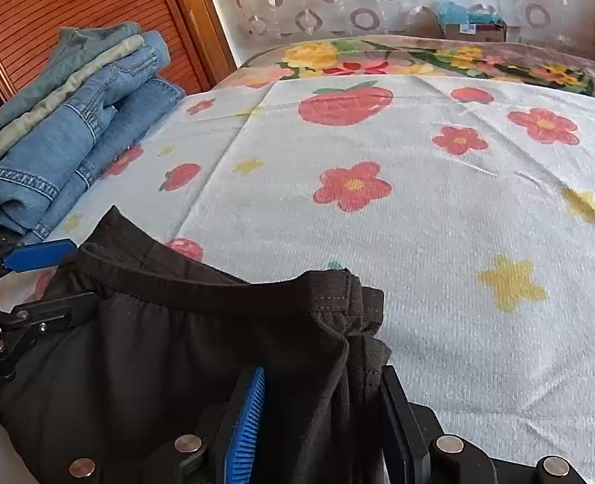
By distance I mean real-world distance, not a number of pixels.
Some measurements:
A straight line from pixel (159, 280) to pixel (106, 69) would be 0.28 metres long.
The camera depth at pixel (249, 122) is 0.31 metres.
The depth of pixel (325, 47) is 1.21 metres.
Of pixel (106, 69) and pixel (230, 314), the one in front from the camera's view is pixel (230, 314).
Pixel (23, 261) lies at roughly 0.21 metres from the camera.
